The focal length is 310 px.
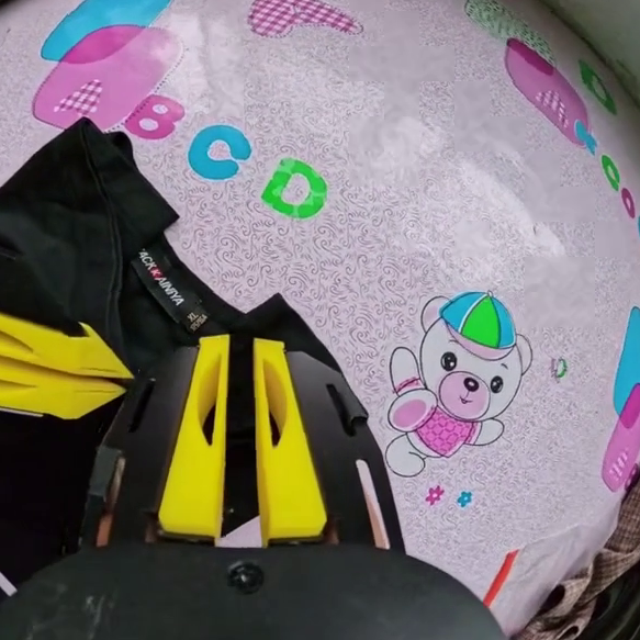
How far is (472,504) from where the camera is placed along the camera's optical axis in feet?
0.799

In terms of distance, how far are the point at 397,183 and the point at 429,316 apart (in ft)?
0.343

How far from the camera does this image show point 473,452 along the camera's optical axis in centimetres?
24.2

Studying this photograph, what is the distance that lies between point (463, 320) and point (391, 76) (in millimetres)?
221

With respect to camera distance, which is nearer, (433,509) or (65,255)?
(65,255)

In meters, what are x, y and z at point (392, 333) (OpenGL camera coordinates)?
(0.054, -0.009, -0.228)

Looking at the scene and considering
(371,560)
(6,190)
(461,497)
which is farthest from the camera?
(461,497)

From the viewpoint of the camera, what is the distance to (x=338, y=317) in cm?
22.1

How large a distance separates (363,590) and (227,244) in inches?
8.20

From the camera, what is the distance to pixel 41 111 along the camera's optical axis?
0.174 meters

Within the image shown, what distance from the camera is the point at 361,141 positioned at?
0.741 feet

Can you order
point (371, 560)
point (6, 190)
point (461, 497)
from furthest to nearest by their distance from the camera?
point (461, 497), point (6, 190), point (371, 560)

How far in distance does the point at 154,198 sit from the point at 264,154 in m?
0.088

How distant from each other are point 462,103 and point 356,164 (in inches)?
5.66

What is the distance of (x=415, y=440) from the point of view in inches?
9.15

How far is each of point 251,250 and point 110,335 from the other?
0.116 m

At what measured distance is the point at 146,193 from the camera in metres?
0.184

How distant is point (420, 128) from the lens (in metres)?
0.235

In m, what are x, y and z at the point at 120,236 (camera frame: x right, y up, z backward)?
(-0.136, 0.061, -0.179)

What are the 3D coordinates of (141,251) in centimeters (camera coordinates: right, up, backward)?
(-12.2, 4.9, -18.6)

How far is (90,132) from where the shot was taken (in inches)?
6.37

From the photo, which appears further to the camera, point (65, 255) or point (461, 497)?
point (461, 497)

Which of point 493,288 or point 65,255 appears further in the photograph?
point 493,288
